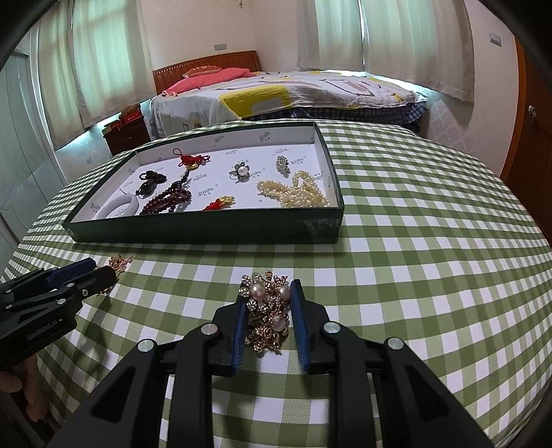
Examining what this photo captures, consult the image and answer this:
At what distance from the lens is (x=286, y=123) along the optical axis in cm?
28.1

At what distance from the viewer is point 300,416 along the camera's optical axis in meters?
0.08

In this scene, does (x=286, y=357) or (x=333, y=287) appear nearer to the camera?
(x=286, y=357)

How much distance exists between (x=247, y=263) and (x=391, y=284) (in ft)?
0.34

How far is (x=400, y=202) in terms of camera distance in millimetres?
185

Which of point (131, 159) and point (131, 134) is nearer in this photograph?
point (131, 159)

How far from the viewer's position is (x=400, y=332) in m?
0.10

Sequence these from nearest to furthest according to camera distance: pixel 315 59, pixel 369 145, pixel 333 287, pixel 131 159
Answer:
pixel 333 287 → pixel 369 145 → pixel 131 159 → pixel 315 59

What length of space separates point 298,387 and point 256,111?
0.62 m

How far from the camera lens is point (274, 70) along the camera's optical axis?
203.5 centimetres

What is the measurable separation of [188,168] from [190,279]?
0.633 ft

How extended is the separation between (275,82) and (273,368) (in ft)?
2.85

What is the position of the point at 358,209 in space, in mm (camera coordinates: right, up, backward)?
(83, 25, -183)

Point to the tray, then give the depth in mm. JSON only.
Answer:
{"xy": [207, 227], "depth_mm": 155}

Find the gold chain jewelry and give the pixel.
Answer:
(119,262)

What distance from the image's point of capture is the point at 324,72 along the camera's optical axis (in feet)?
4.29

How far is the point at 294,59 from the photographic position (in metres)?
1.69

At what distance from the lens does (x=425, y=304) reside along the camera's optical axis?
0.11 metres

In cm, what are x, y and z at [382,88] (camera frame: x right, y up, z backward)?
(65.8, 85.9, -86.2)
